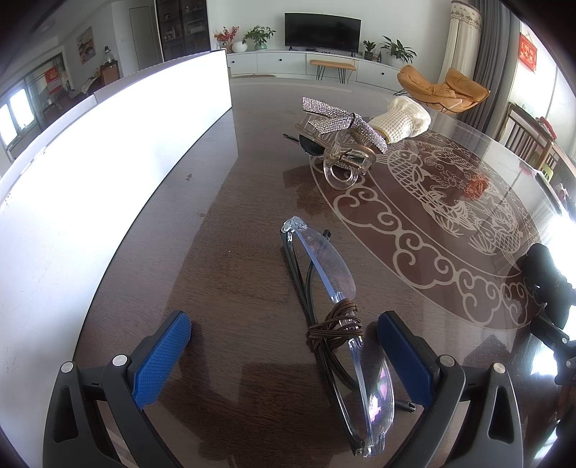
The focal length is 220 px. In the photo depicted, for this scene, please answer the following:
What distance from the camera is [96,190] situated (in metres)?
0.117

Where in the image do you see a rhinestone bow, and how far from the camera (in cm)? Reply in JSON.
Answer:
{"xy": [342, 144], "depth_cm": 15.2}

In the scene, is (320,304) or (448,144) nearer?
(320,304)

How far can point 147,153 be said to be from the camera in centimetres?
16.3

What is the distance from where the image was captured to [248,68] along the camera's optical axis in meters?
2.086

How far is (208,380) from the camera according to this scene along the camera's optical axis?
0.106 meters

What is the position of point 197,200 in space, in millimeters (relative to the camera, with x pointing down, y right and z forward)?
(-43, -76, 184)

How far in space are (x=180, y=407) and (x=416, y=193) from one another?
0.258 metres

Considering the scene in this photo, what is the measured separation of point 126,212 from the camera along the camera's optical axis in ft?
0.518

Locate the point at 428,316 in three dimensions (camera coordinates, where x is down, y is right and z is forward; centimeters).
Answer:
(4.5, 9.8, 12.1)

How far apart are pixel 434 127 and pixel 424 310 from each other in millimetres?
379

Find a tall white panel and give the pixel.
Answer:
(90,173)

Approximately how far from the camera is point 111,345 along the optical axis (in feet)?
0.365

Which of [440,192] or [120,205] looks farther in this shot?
[440,192]

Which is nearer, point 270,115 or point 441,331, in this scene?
point 441,331

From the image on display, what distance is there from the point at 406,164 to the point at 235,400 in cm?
27.2

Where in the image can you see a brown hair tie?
(335,329)

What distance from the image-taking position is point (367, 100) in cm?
34.2

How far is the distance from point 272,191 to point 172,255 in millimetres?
97

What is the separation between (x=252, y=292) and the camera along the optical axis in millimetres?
136
